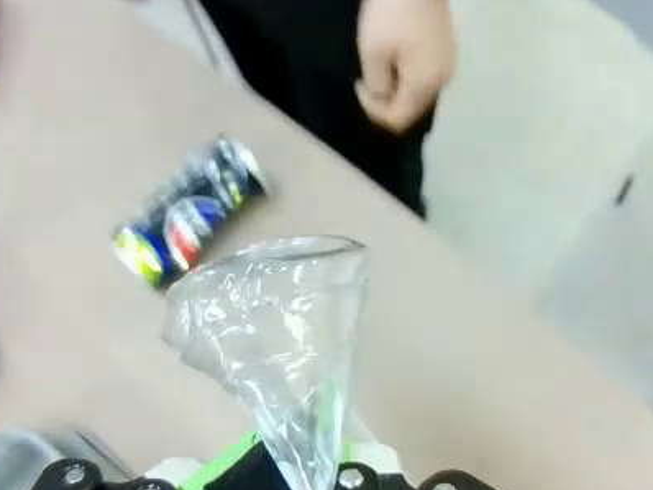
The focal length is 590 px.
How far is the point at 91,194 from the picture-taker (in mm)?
450

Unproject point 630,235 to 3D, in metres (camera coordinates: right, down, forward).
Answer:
(0.716, -0.027, 1.293)

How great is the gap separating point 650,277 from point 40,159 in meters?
1.273

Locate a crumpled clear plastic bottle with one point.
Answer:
(278, 330)

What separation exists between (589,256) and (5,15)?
123.1 centimetres

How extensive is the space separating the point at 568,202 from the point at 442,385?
42.75 inches

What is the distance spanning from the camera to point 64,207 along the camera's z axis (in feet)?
1.474

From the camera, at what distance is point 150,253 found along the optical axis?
1.257ft

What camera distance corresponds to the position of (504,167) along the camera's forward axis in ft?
4.516

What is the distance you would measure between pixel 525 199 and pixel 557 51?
44.8cm

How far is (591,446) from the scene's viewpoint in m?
0.366

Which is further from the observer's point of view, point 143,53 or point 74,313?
point 143,53

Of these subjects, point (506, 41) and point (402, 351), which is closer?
point (402, 351)

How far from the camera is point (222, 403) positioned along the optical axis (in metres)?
0.395

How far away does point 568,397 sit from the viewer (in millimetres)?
377

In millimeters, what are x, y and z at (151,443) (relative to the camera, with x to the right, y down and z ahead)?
(-120, 138, 390)

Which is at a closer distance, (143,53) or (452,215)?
(143,53)

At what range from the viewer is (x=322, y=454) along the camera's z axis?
0.361 ft
